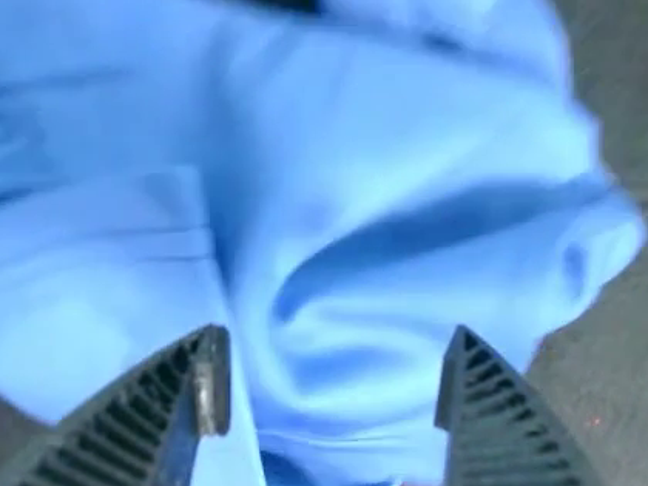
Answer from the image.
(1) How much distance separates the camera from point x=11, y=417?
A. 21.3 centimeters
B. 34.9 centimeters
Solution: A
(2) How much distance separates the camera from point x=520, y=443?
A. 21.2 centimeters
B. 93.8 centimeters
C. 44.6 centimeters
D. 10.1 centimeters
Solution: D
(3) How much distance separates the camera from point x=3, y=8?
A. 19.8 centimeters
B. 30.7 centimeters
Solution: A
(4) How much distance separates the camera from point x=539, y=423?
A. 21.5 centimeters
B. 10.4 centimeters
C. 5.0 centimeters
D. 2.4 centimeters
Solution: B
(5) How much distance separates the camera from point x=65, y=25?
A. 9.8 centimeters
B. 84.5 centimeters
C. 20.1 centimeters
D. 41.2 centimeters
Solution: C
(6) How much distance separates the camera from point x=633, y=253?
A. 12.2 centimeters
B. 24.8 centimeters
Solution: B
